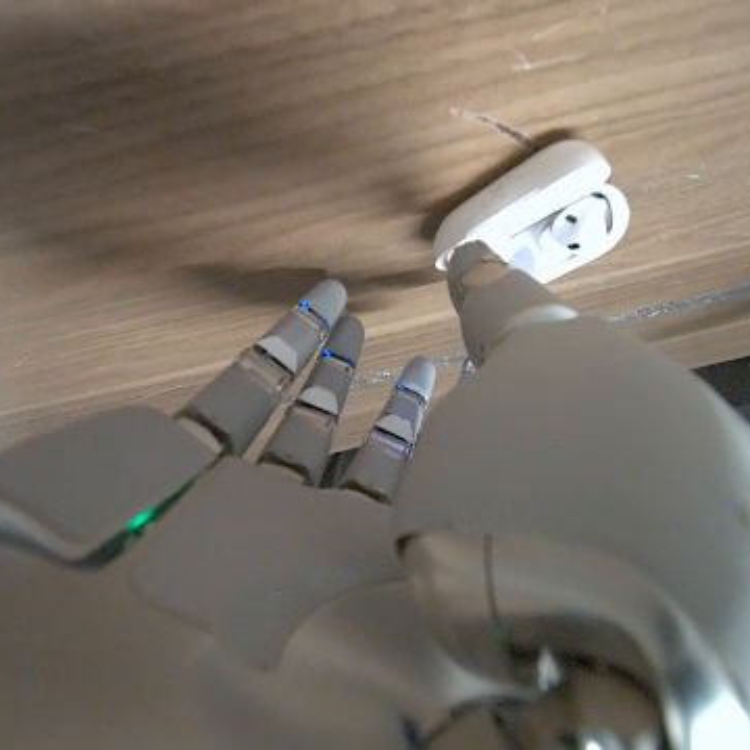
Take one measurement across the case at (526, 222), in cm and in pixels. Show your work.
True size ≈ 3.5 cm
Opposite edges: (503, 176), (553, 277)
Size in pixels = √((553 − 503)² + (277 − 176)²) = 113 px
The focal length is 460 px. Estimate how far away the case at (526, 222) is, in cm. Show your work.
Depth = focal length × true size / size in pixels = 460 × 3.5 / 113 = 14.2 cm
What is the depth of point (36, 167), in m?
0.114
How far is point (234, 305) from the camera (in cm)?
19.4
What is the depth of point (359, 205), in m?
0.152
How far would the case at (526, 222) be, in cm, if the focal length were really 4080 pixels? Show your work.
Depth = focal length × true size / size in pixels = 4080 × 3.5 / 113 = 126.4 cm
